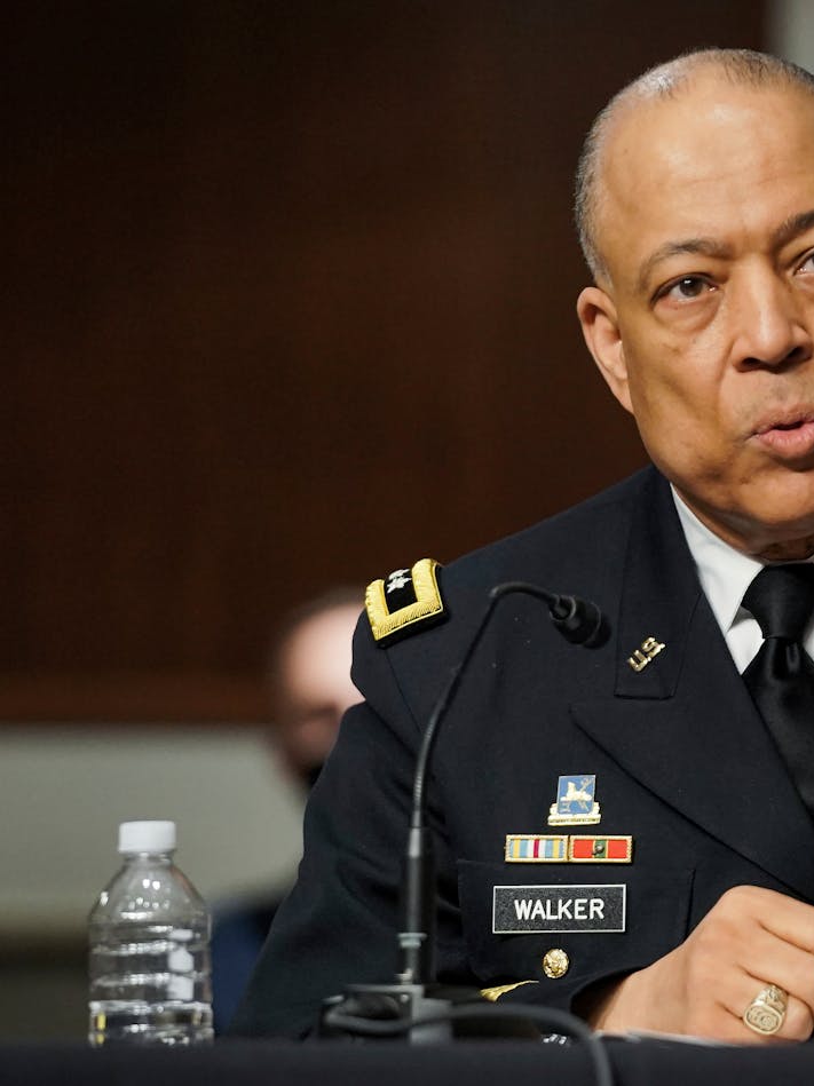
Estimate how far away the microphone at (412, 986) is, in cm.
559.5
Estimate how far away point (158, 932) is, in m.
5.824
